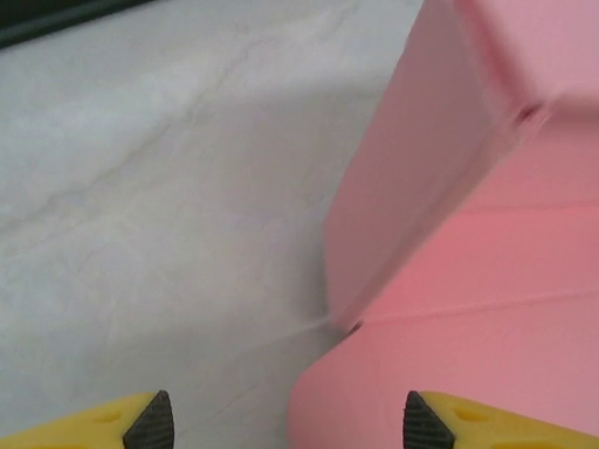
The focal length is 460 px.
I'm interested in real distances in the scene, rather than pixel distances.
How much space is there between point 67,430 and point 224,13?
23.5cm

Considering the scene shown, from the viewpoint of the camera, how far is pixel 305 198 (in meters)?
0.20

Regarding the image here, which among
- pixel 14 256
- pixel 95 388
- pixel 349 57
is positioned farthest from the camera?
pixel 349 57

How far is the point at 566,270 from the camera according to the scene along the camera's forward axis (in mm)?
189

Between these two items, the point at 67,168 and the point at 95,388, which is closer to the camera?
the point at 95,388

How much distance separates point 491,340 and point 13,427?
0.548 ft

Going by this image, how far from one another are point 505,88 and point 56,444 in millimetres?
90

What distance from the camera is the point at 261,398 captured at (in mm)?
153

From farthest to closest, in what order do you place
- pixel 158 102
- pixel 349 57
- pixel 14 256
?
pixel 349 57, pixel 158 102, pixel 14 256

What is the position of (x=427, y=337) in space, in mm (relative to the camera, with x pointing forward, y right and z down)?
(168, 47, 42)

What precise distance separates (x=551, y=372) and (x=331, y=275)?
0.09m

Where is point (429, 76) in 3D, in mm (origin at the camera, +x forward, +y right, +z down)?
(98, 27, -31)

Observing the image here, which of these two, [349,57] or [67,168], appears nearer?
[67,168]

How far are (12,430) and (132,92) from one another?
0.15m

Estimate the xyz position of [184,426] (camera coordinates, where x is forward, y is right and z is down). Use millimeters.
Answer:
(146, -38, 66)

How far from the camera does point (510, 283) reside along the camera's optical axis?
18.3 centimetres

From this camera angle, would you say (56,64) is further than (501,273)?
Yes

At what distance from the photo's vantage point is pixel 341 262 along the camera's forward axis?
5.93 inches

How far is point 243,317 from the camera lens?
16.7 cm

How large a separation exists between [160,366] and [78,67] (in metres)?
0.15

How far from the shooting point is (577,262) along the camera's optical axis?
7.54 inches

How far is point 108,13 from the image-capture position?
242mm

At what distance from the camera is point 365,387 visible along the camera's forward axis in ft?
0.51
